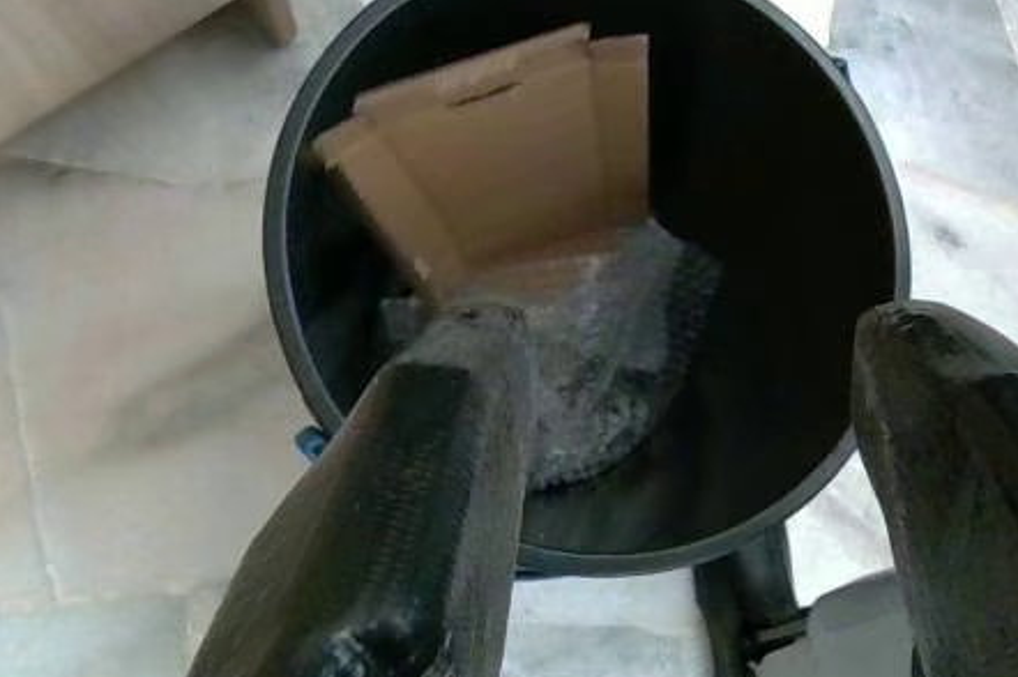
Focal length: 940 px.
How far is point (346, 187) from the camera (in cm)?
42.2
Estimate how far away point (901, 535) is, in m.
0.09
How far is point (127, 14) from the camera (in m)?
0.52
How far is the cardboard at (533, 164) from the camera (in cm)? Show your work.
Actual size ≈ 16.0 cm
Edge pixels: (368, 218), (646, 129)
Size in the image = √((646 - 368)² + (218 - 129)²) = 292 px
Depth = focal length × actual size / size in the image = 940 × 16.0 / 292 = 51.5 cm
